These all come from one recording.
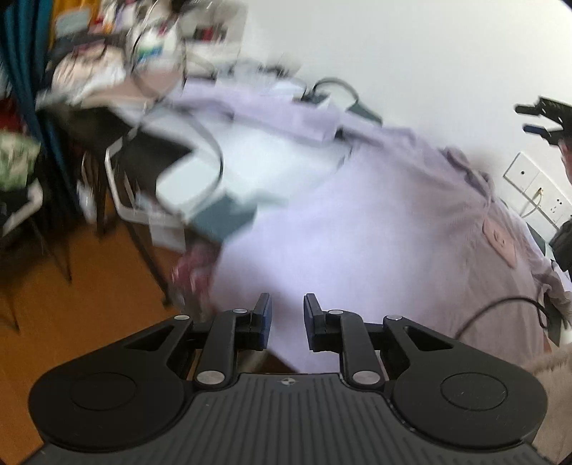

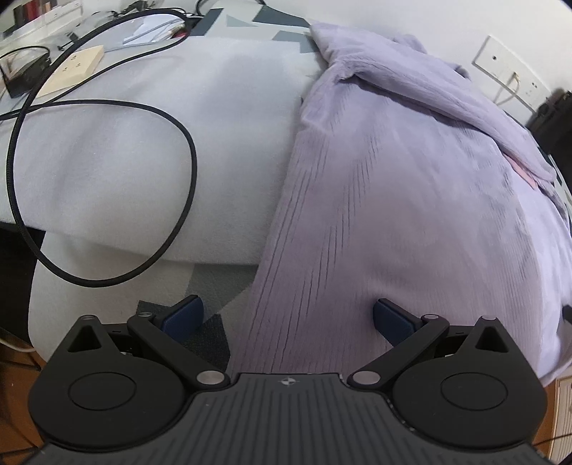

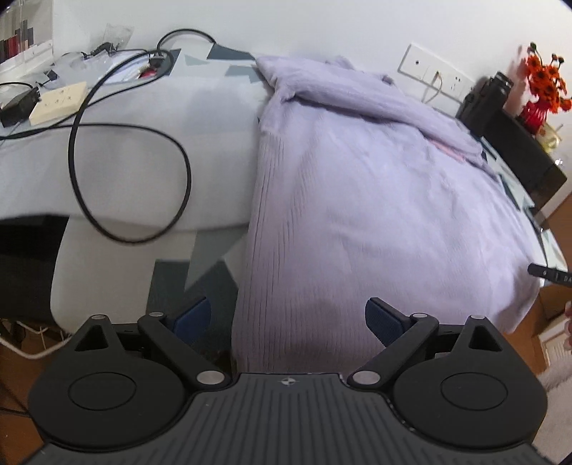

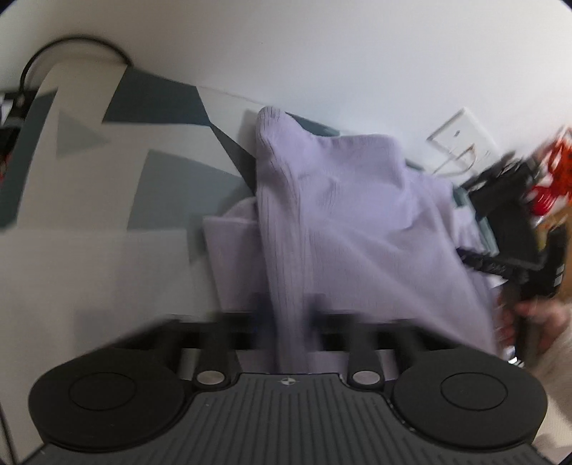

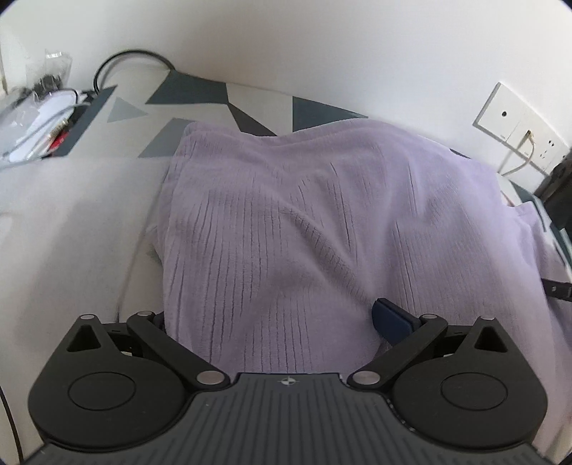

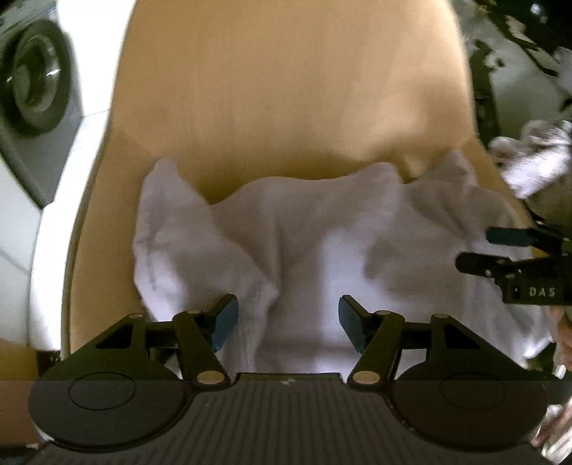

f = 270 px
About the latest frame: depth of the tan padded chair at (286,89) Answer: about 25.3 centimetres
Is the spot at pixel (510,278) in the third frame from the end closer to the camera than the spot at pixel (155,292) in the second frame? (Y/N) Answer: N
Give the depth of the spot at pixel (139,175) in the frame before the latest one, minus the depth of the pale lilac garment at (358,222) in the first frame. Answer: -15.1 centimetres
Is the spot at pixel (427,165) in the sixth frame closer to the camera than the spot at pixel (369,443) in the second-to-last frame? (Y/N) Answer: N
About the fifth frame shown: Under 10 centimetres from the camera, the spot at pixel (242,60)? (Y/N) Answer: N
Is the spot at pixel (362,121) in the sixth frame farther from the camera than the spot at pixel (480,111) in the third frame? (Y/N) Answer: N
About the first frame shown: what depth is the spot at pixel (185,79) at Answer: about 53.1 centimetres
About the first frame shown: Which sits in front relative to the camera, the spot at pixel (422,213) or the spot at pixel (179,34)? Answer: the spot at pixel (422,213)
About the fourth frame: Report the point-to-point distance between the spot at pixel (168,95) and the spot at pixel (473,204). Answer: about 74.6 centimetres
